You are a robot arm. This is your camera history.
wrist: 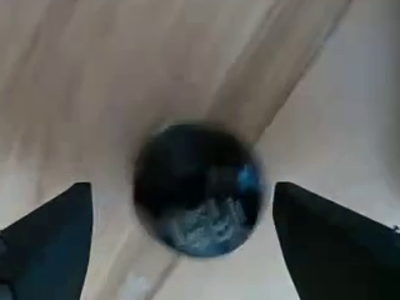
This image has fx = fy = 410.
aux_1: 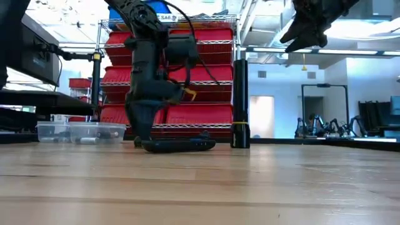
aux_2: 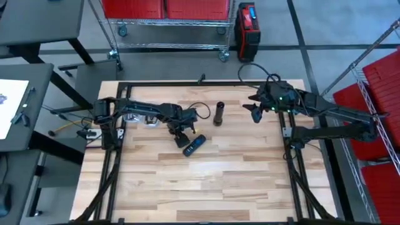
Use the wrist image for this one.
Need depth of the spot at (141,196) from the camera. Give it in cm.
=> 10.5 centimetres
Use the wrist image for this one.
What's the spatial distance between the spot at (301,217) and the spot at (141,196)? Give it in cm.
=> 3.9 centimetres
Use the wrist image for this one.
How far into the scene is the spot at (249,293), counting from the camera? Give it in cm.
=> 13.9 centimetres
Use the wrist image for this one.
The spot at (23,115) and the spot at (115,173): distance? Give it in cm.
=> 2.9 centimetres
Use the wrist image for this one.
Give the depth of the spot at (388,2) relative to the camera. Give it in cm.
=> 11.6 centimetres
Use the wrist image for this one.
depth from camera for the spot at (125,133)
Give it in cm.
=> 10.8 centimetres
